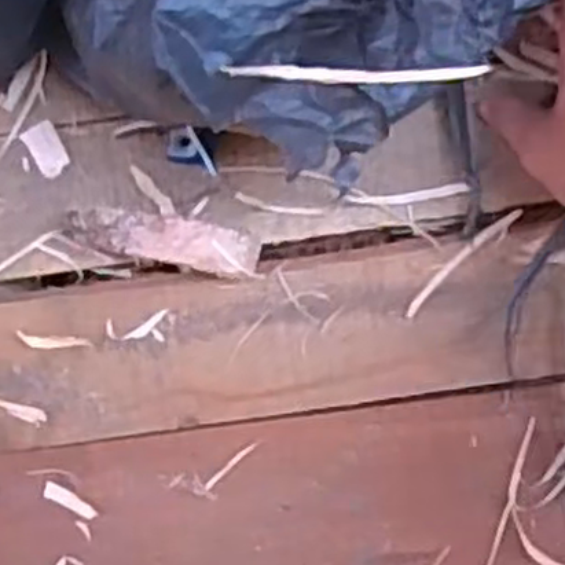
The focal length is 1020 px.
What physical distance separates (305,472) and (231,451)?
0.04 meters

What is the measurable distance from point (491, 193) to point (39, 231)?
0.689 ft

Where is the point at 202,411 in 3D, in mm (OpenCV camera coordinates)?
(-37, 59, 466)

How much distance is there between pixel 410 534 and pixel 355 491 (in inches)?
1.24

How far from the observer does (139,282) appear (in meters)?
0.47

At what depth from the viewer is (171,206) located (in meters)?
0.47

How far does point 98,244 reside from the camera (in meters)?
0.46

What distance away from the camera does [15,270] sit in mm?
474

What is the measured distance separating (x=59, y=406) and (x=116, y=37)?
175 mm

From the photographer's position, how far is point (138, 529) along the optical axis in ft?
1.52

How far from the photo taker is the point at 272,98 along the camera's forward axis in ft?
1.23

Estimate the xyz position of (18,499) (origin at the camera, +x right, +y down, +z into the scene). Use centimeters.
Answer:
(-12.1, 10.0, 46.5)

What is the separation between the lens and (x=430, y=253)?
46.8 cm

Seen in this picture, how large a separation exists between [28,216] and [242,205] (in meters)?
0.10

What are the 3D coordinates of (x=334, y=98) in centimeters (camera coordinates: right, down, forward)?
(2.0, -7.0, 38.8)

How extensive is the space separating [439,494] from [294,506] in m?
0.07

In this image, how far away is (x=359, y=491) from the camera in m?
0.47

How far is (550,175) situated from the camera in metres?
0.40
